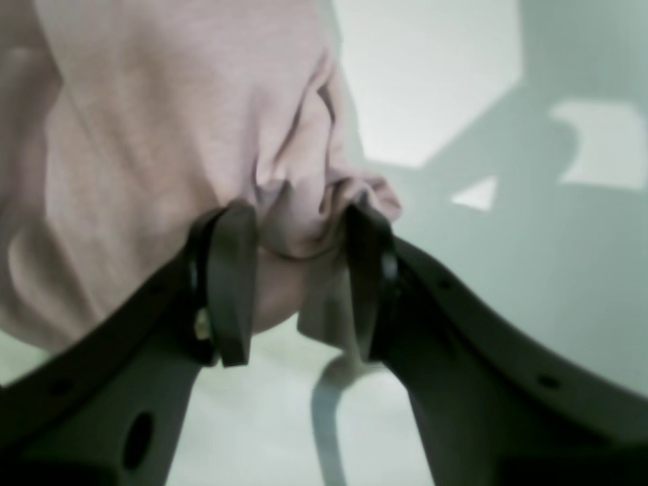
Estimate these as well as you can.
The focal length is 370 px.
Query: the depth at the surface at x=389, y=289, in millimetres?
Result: The depth is 81 mm.
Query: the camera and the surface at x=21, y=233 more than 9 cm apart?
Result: Yes
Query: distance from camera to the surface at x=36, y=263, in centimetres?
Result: Somewhere near 14.0 cm.
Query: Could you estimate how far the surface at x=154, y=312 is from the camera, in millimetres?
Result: Close to 71 mm.
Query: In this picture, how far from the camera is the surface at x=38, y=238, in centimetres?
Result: Estimated at 14.0 cm.
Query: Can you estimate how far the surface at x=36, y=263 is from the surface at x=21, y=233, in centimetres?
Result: That's roughly 1.4 cm.
